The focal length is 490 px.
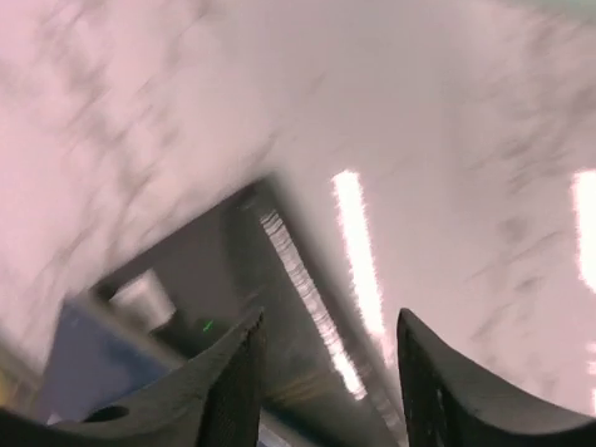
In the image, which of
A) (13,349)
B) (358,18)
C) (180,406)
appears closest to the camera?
(180,406)

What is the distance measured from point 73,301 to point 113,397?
0.220 feet

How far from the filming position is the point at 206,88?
0.969 ft

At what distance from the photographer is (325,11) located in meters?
0.26

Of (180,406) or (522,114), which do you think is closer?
(180,406)

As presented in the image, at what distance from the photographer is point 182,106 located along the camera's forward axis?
304 mm

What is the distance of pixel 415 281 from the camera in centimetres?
26.8

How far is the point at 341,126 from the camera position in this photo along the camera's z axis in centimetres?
26.8

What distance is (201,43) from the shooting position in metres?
0.29

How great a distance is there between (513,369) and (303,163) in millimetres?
163

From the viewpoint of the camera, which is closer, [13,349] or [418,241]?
[418,241]

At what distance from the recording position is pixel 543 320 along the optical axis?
24.5cm

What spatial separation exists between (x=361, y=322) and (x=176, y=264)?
4.67 inches

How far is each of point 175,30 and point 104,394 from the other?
0.23m

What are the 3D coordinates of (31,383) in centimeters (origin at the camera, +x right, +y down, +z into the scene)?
(-20.9, 12.6, 39.4)

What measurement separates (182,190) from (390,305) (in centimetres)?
14.7

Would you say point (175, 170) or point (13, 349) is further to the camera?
point (13, 349)

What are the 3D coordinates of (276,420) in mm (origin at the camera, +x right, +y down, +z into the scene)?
(-12, 117, 288)

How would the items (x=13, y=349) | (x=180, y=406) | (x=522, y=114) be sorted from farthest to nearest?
(x=13, y=349), (x=522, y=114), (x=180, y=406)

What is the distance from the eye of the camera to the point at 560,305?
241 mm

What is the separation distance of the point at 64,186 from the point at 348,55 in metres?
0.22

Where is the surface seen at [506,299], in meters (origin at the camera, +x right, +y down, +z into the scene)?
(0.111, 0.040, 0.251)

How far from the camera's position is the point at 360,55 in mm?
257
